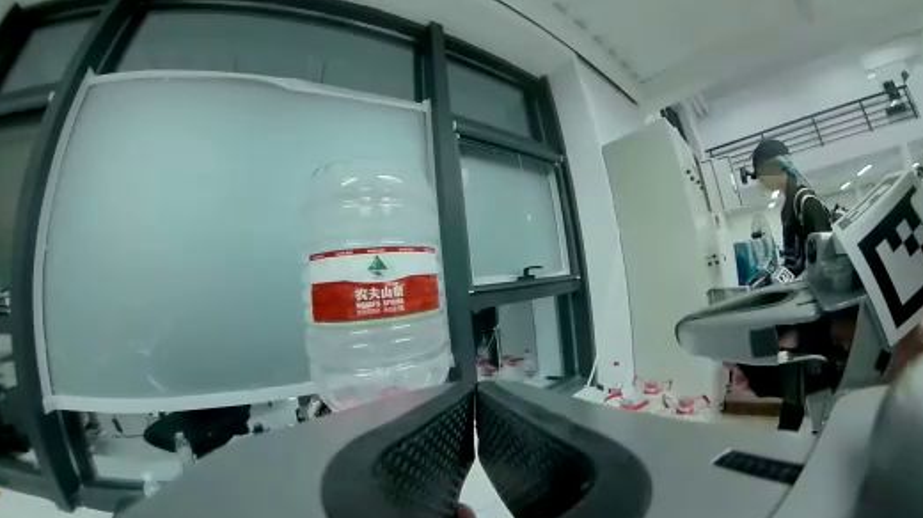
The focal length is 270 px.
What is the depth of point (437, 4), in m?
1.124
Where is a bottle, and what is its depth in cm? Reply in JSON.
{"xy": [373, 286], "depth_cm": 34.7}
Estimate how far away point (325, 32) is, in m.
1.040
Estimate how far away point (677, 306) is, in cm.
113.1
